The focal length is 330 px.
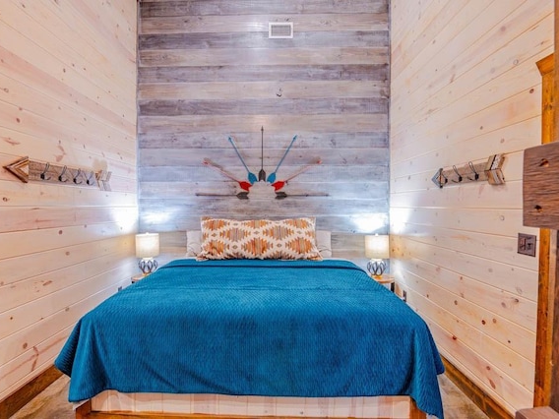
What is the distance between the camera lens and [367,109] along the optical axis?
134 inches

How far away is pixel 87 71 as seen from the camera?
251 cm

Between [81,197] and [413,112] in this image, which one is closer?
[81,197]

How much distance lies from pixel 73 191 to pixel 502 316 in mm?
2769

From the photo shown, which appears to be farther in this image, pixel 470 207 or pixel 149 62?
pixel 149 62

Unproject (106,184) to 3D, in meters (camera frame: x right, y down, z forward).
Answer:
(-1.47, -0.21, 2.78)

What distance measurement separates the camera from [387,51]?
3.37 meters

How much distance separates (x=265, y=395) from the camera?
1.59 meters

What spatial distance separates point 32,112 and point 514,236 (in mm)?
2746

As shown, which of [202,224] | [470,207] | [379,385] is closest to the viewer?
[379,385]

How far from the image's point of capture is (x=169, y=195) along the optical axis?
341cm

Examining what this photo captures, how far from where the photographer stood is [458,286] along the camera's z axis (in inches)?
86.8

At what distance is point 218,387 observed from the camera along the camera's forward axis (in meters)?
1.57

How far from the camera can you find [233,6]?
11.0ft

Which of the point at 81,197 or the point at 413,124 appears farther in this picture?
the point at 413,124

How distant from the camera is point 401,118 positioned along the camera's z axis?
3.13 metres

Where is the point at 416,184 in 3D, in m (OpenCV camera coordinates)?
(1.14, -0.21, 2.80)

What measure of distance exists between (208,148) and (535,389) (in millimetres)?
3015

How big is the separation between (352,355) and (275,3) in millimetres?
3314

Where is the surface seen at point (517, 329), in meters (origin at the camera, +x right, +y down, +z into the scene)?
(1.17, 0.59, 1.68)

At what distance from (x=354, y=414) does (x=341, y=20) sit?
339 cm

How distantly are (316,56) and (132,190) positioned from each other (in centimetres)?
229

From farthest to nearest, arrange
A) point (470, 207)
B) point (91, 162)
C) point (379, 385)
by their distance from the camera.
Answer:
point (91, 162) > point (470, 207) > point (379, 385)
